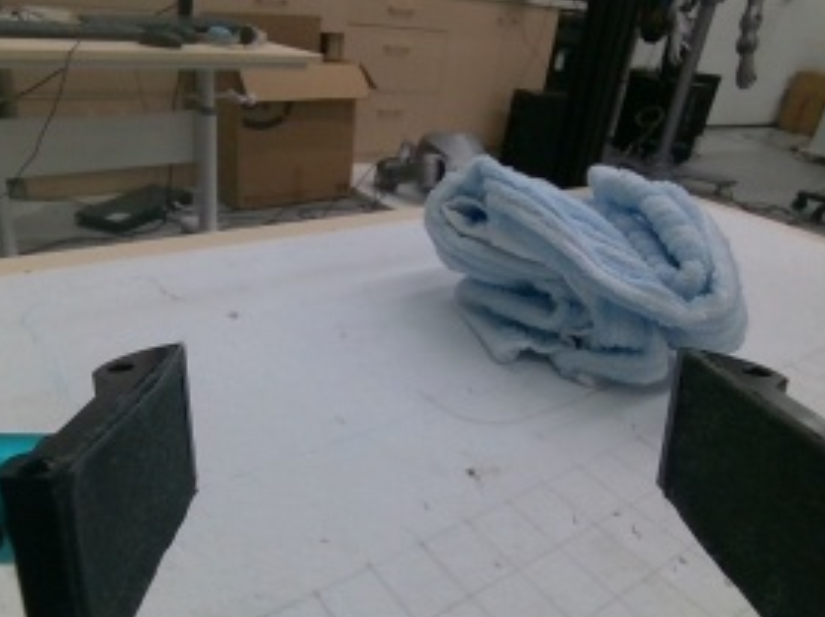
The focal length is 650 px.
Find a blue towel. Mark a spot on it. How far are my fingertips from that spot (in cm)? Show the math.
Where the fingertips would meet: pixel (420, 395), depth ≈ 11.4 cm
Blue towel: pixel (597, 286), depth ≈ 28.5 cm
Ahead = object depth - fingertip depth = 28.5 - 11.4 = 17.1 cm
Right of the fingertips ≈ 9.3 cm
Down from the fingertips ≈ -3.7 cm
Straight-line distance = sqrt(ahead^2 + right^2 + down^2) = sqrt(17.1^2 + 9.3^2 + (-3.7)^2) = 19.8 cm
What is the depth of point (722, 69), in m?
3.98
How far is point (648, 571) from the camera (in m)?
0.21
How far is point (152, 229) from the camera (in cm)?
215.0
